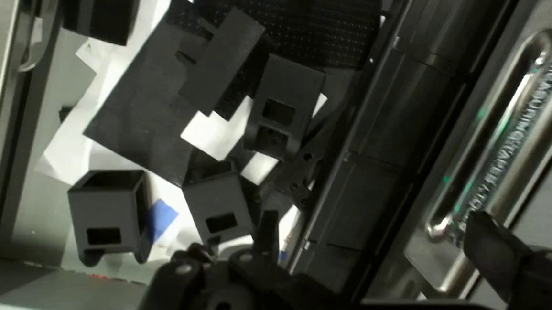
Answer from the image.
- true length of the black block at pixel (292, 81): 0.08 meters
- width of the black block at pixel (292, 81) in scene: 0.05 meters
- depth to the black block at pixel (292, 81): 0.27 meters
